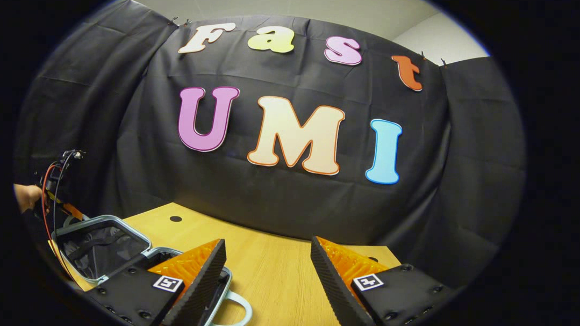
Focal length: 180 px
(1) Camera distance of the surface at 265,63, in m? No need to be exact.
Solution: 0.67 m
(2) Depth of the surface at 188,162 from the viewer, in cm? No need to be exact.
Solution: 68 cm
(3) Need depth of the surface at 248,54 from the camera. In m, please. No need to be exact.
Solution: 0.67 m
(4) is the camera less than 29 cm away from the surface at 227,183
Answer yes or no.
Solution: no
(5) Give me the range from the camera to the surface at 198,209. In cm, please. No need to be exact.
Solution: 73 cm
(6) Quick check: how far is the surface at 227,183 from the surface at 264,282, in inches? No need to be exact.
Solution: 18 in
